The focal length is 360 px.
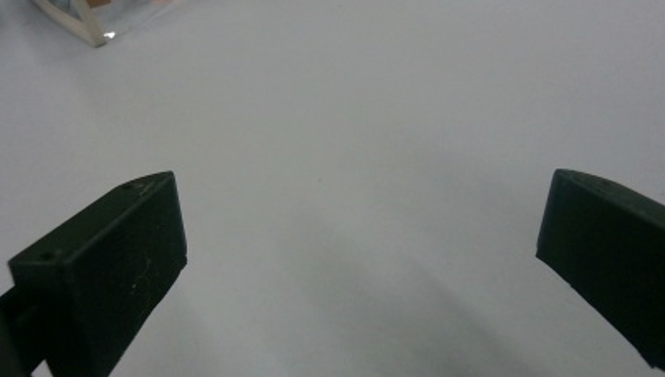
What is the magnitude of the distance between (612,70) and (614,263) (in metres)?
0.183

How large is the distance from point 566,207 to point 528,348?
0.064 m

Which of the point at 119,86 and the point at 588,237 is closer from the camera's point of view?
the point at 588,237

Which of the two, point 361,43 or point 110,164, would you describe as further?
point 361,43

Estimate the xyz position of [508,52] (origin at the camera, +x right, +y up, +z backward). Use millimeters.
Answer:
(111, 86, -225)

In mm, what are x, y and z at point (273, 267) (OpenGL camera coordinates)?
(-24, -33, -150)

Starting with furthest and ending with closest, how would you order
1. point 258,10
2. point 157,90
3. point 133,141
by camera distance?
1. point 258,10
2. point 157,90
3. point 133,141

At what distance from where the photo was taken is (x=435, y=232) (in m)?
0.151

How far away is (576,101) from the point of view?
0.187 metres

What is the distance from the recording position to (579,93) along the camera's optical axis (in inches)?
7.52

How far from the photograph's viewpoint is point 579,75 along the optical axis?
200 millimetres

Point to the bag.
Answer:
(75, 12)

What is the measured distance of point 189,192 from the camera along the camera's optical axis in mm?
184

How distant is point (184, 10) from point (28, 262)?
0.342 meters

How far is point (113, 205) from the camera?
0.070 meters

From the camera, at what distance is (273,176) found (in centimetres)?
18.3

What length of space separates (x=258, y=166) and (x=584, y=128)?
16.4 centimetres

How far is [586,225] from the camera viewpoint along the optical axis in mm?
75
